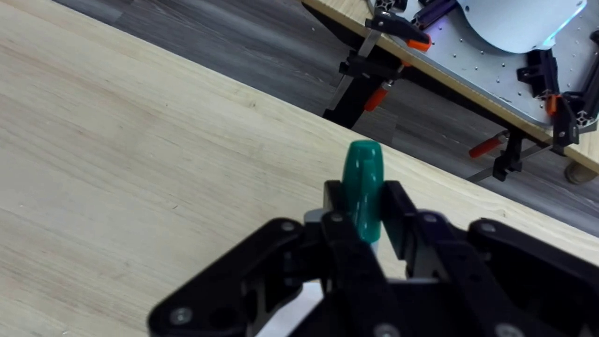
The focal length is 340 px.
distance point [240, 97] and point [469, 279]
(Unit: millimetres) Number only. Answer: 296
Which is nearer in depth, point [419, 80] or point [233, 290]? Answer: point [233, 290]
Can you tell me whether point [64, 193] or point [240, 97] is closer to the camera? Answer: point [64, 193]
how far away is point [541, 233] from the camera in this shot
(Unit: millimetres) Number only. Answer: 360
